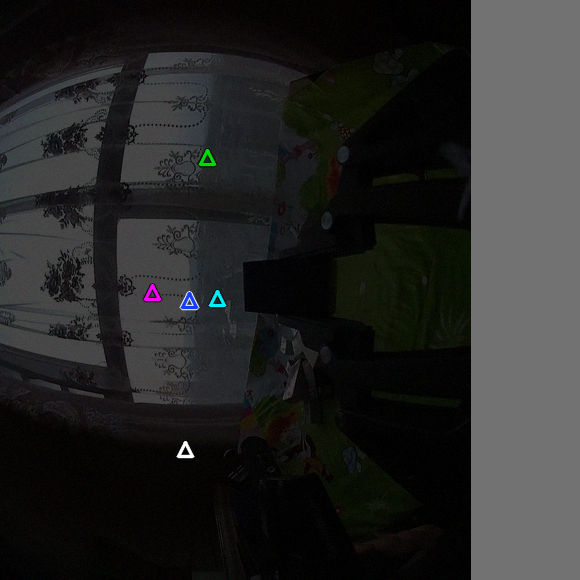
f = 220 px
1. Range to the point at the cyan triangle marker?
0.681 meters
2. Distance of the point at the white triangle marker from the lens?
0.500 meters
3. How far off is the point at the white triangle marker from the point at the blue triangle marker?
0.448 meters
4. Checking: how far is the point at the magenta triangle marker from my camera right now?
0.640 meters
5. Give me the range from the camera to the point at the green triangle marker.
0.567 meters
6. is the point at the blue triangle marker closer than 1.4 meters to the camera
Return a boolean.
true
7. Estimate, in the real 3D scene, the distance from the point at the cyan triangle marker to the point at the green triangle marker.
0.426 meters
